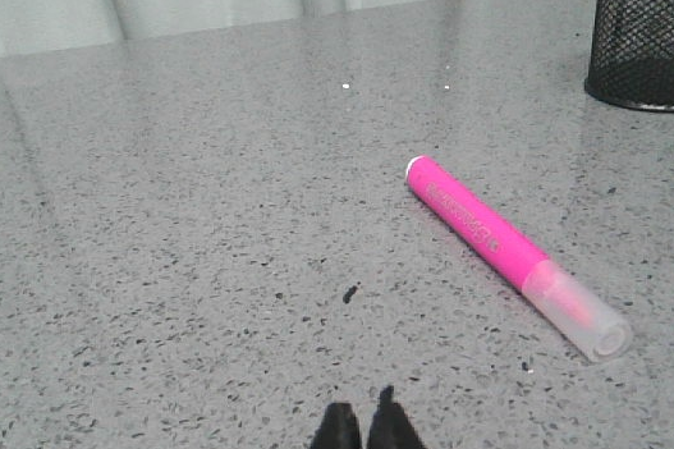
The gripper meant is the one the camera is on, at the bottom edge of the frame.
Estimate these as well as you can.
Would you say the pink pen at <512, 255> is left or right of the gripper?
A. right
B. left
A.
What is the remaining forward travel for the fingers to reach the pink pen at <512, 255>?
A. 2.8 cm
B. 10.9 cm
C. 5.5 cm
B.
